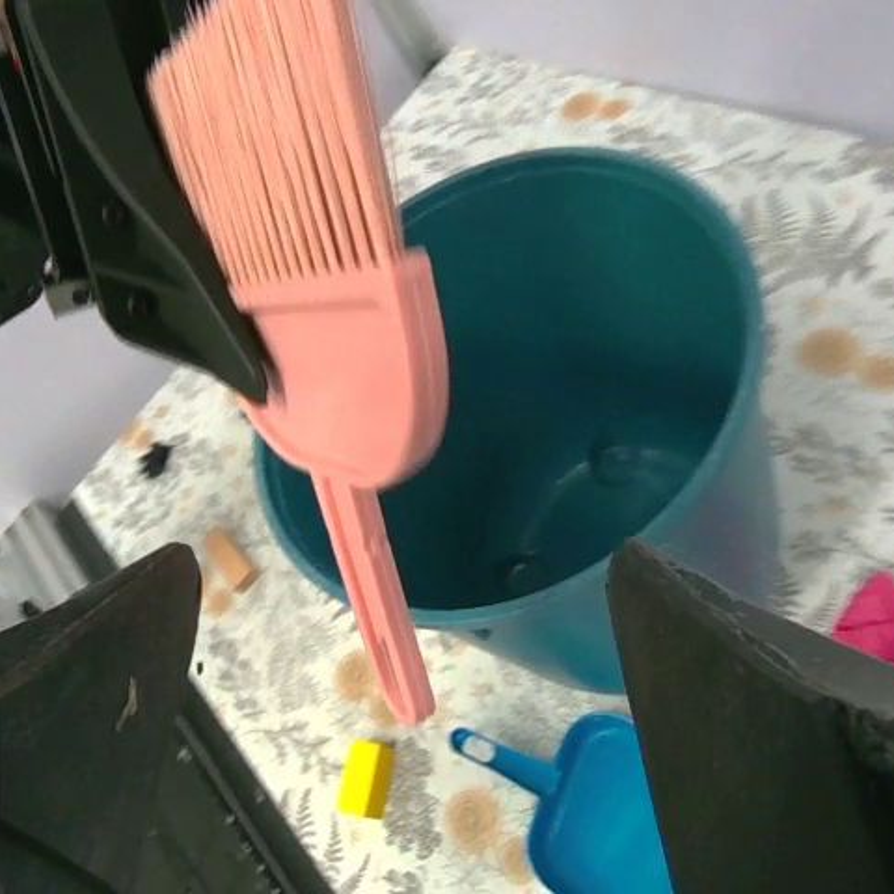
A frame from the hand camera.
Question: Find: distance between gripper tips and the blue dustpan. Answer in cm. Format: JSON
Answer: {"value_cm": 43.5}

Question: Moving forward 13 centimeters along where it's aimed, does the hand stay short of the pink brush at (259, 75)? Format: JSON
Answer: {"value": false}

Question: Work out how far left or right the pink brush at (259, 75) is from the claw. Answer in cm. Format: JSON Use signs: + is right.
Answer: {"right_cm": -2.9}

